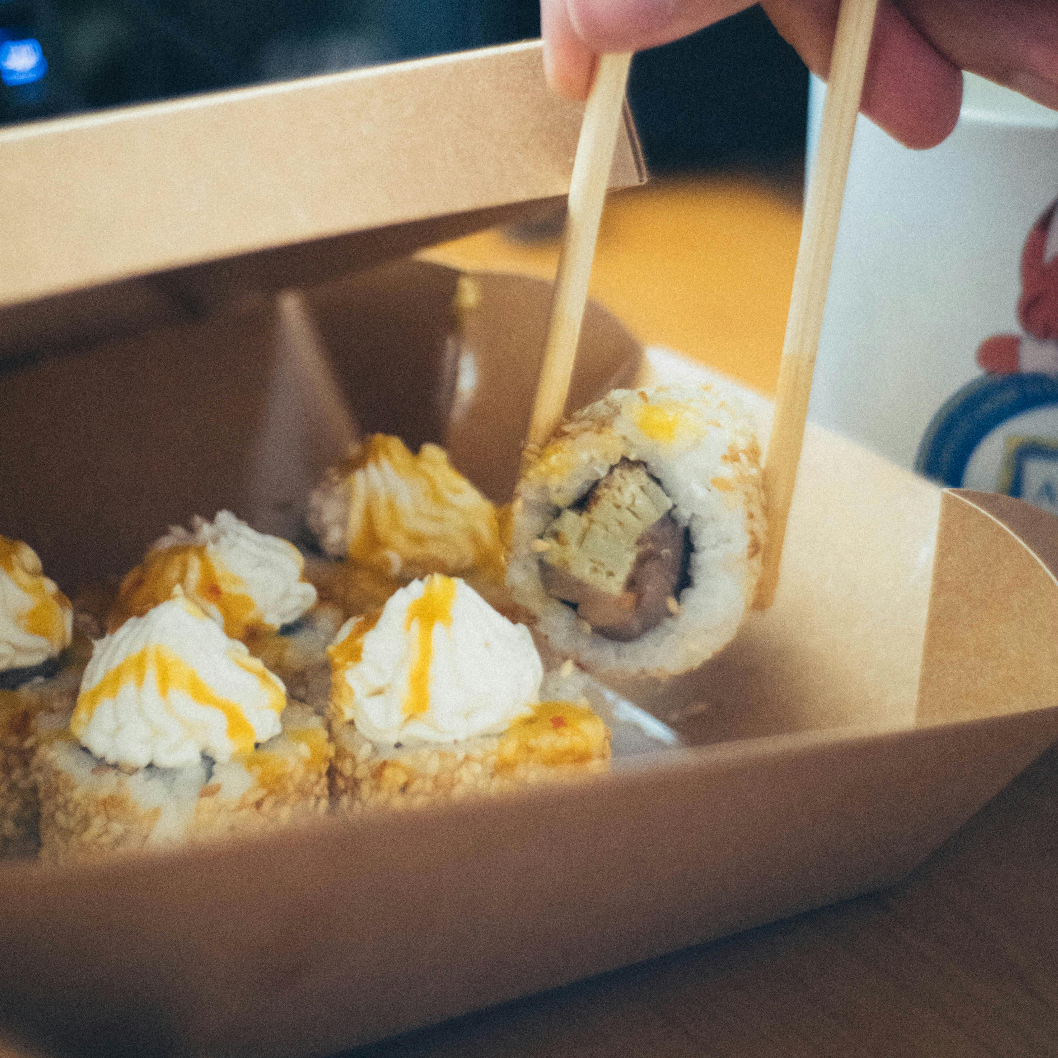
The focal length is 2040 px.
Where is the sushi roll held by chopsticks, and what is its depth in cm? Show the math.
Location: (641, 532)
Opposite edges: (596, 669), (685, 395)
Size in the image = sqrt((685 - 596)**2 + (669 - 395)**2) = 288 px
True size ~ 4.3 cm
Depth = focal length * true size / size in the image = 2040 * 4.3 / 288 = 30.5 cm
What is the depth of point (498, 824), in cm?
22.3
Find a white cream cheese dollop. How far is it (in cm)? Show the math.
Location: (434, 667)
Opposite edges: (334, 675), (539, 660)
Size in the image = sqrt((539 - 334)**2 + (675 - 660)**2) = 206 px
True size ~ 3.0 cm
Depth = focal length * true size / size in the image = 2040 * 3.0 / 206 = 29.7 cm
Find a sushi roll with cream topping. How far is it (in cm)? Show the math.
Location: (176, 741)
Opposite edges: (39, 782), (313, 712)
Size in the image = sqrt((313 - 39)**2 + (782 - 712)**2) = 283 px
True size ~ 4.0 cm
Depth = focal length * true size / size in the image = 2040 * 4.0 / 283 = 28.8 cm
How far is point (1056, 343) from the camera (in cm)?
34.0
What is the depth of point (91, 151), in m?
0.248
